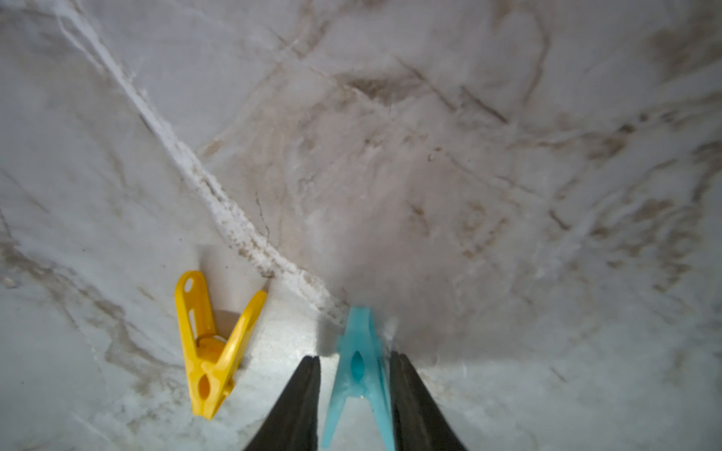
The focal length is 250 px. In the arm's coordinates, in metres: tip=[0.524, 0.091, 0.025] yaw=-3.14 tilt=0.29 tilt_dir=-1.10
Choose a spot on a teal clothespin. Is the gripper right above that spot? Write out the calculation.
Teal clothespin: at (362, 379)
Going straight down, the gripper lands at: (357, 369)
Offset right in the picture: about 0.002 m
Offset up in the picture: about 0.003 m
Picture right, in the arm's axes = (cos(yaw), sin(yaw)) = (cos(-3.14), sin(-3.14)) = (-1.000, -0.002)
Picture up, in the arm's axes = (-sin(yaw), cos(yaw)) = (0.002, -1.000)
Move = offset right * picture right + offset up * picture up = 0.002 * (-1.000, -0.002) + 0.003 * (0.002, -1.000) = (-0.002, -0.003) m
Target = tip + move = (0.524, 0.091) + (-0.002, -0.003) = (0.522, 0.088) m
Length of the move = sqrt((-0.002)^2 + (-0.003)^2) = 0.004 m
Lined up (within 0.02 m)? 0.004 < 0.02, so yes
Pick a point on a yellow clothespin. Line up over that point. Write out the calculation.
Yellow clothespin: at (211, 357)
Going straight down, the gripper lands at: (357, 369)
Offset right in the picture: about -0.054 m
Offset up in the picture: about 0.004 m
Picture right, in the arm's axes = (cos(yaw), sin(yaw)) = (cos(-3.14), sin(-3.14)) = (-1.000, -0.002)
Picture up, in the arm's axes = (-sin(yaw), cos(yaw)) = (0.002, -1.000)
Move = offset right * picture right + offset up * picture up = -0.054 * (-1.000, -0.002) + 0.004 * (0.002, -1.000) = (0.054, -0.004) m
Target = tip + move = (0.524, 0.091) + (0.054, -0.004) = (0.578, 0.087) m
Length of the move = sqrt(0.054^2 + (-0.004)^2) = 0.054 m
Lined up to begin with (within 0.02 m)? 0.054 >= 0.02, so no
